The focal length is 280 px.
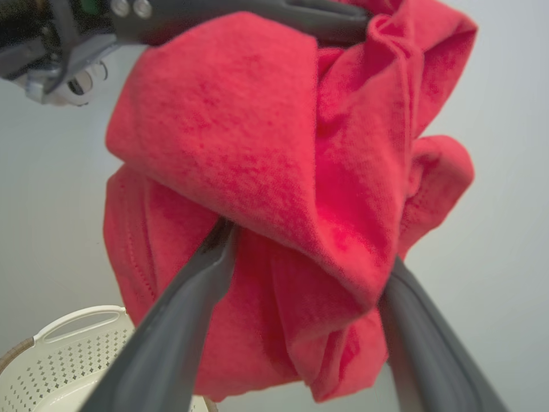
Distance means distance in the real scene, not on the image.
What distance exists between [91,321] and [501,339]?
736 mm

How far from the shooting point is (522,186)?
0.435 meters

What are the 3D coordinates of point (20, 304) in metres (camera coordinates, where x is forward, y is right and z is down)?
(0.536, -0.472, 0.183)

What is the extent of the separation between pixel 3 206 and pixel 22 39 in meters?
0.837

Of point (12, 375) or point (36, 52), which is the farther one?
point (12, 375)

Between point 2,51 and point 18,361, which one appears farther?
point 18,361

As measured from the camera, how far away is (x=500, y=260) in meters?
0.476

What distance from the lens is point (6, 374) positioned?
0.406 metres

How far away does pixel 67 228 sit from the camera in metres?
0.702

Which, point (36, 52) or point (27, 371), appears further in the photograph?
point (27, 371)

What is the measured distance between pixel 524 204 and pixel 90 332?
760mm

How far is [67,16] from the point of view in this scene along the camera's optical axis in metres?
0.082

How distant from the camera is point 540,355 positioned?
0.449 meters

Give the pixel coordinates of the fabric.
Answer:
(255, 142)

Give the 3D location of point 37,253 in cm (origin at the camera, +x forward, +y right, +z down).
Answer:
(62.8, -51.2, 10.2)

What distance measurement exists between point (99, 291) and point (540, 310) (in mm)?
857

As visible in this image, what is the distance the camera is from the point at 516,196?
443mm

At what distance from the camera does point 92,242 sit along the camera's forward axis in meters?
0.697
